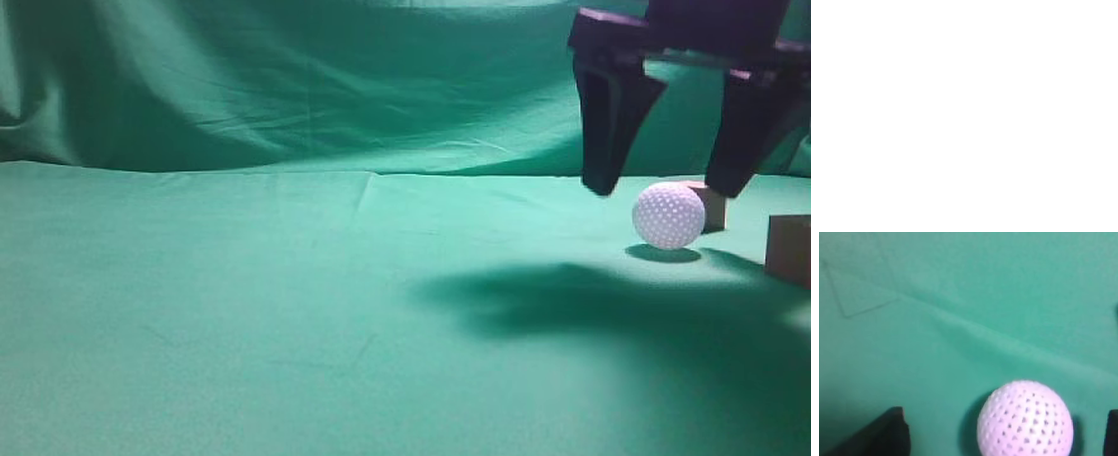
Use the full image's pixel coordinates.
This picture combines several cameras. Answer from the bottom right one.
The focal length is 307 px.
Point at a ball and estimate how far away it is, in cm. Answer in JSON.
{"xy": [1025, 431], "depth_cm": 12.2}
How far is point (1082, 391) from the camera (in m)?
0.164
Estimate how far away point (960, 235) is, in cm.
16.9
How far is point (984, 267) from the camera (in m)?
0.168
